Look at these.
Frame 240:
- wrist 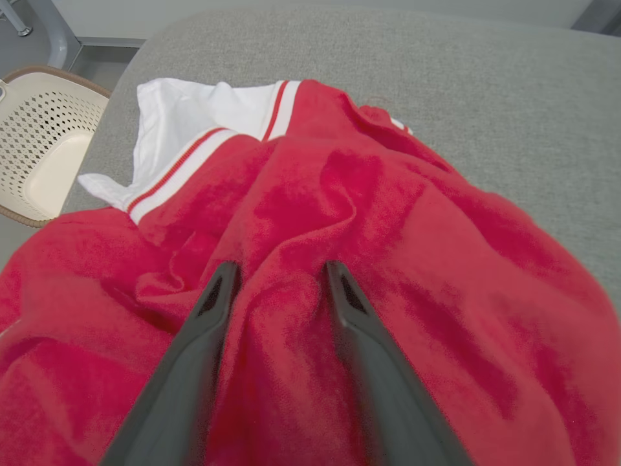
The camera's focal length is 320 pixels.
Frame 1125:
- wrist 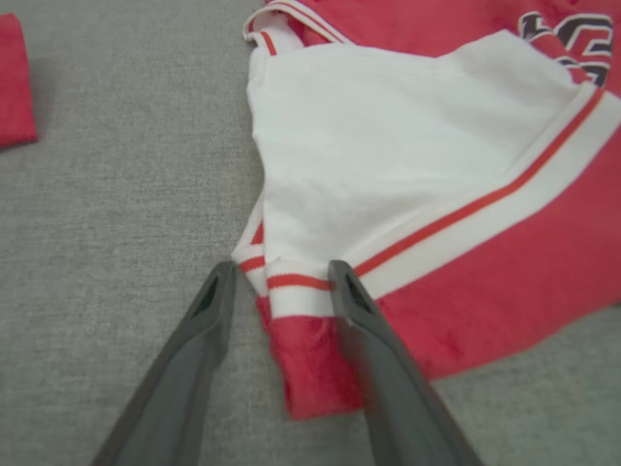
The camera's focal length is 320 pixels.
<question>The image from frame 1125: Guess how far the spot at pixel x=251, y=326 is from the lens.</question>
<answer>About 9.3 cm.</answer>
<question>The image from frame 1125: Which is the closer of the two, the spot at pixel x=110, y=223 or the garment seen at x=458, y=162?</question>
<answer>The spot at pixel x=110, y=223 is in front.</answer>
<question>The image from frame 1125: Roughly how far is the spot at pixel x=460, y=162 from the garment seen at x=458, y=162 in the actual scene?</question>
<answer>0.1 cm or so.</answer>
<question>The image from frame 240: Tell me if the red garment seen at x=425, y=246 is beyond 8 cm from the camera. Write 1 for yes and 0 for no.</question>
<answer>1</answer>
